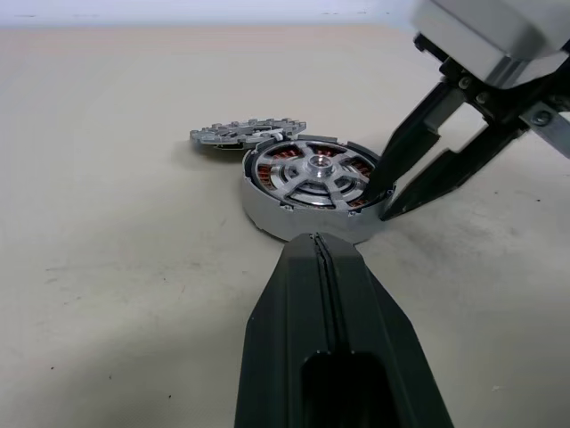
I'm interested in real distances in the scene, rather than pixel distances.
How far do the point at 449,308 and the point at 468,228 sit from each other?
7.4 cm

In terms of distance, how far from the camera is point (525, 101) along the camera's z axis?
0.142 meters

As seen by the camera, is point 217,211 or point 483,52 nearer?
point 483,52

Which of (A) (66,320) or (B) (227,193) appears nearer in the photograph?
(A) (66,320)

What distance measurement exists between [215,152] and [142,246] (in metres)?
0.106

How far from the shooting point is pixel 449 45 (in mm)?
124

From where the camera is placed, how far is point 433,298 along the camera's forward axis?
0.174 meters

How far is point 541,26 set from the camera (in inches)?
3.93

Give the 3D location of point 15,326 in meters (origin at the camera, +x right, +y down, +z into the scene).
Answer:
(-0.108, 0.045, 0.141)

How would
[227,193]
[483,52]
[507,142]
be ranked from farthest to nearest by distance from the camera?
1. [227,193]
2. [507,142]
3. [483,52]

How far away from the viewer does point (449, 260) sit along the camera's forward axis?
19.7cm

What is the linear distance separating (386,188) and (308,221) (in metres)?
0.047

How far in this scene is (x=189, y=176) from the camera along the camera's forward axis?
0.787 ft

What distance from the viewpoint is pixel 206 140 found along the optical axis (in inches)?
9.53

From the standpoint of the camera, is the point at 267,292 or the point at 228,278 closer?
the point at 267,292

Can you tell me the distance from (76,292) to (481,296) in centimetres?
19.4

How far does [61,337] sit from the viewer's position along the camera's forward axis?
138mm

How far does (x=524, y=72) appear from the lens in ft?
0.370

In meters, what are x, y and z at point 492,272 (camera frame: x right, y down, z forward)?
(0.115, 0.031, 0.192)

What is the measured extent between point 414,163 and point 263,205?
80 mm

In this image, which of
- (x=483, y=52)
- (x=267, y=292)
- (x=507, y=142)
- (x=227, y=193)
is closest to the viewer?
(x=267, y=292)

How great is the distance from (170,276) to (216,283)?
2.2 centimetres

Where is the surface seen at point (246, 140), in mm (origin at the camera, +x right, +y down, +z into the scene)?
(-25, -51, 238)
